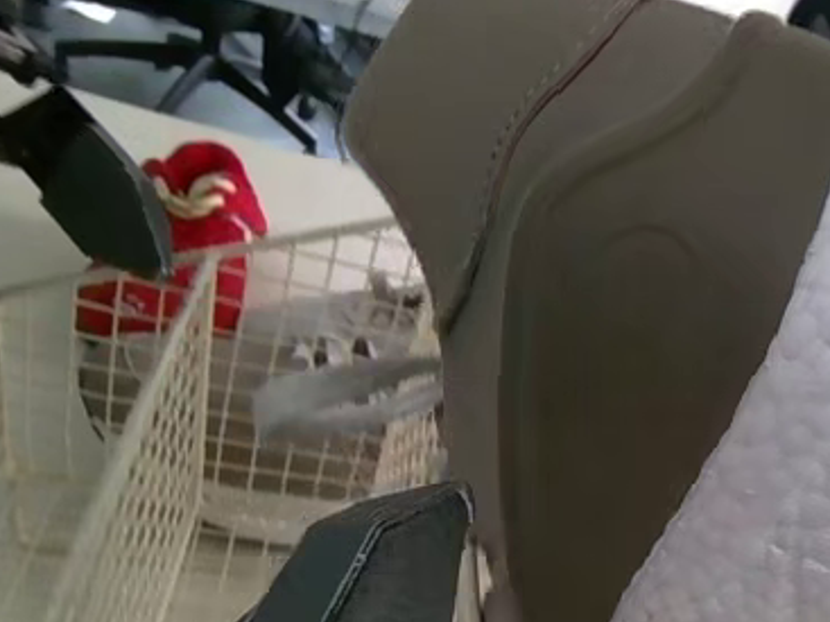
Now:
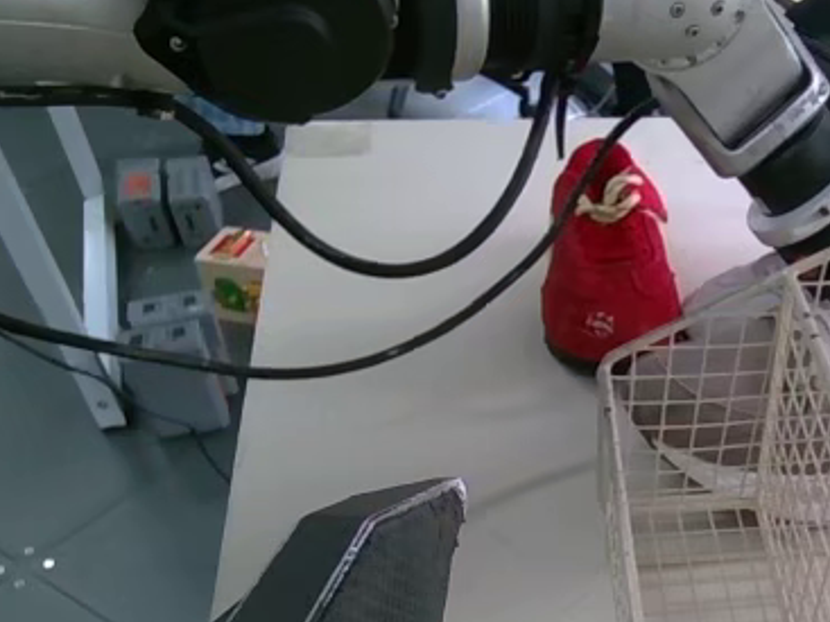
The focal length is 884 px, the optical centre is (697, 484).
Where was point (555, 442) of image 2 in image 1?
[34, 414]
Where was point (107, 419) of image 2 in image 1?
out of view
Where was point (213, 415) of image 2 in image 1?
out of view
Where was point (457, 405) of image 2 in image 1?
out of view
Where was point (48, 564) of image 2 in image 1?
out of view
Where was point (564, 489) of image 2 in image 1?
[14, 460]
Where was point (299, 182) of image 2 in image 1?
out of view
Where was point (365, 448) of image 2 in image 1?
out of view
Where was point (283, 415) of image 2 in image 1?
out of view
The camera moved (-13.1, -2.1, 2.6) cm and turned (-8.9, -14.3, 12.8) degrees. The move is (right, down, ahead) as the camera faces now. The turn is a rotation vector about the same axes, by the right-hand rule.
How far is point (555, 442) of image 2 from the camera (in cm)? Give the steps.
In image 1: (34, 414)
Lens distortion: small
Without the rotation = (34, 414) rotated by (8.9, 14.3, -12.8) degrees = (310, 402)
Parallax in x = 310 - 555 = -245 px
Pixels from centre = 310 - 697 = -387 px
Depth = (focal length * move right - pixels from centre * move ahead) / parallax = (884 * (-13.1) - (-387) * 2.6) / (-245) = (-11580.4 - (-1006.2)) / (-245) = -10574.2 / (-245) = 43.2 cm
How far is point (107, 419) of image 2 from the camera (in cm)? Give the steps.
In image 1: out of view, so can't triangulate
Estimated depth: about 122.6 cm
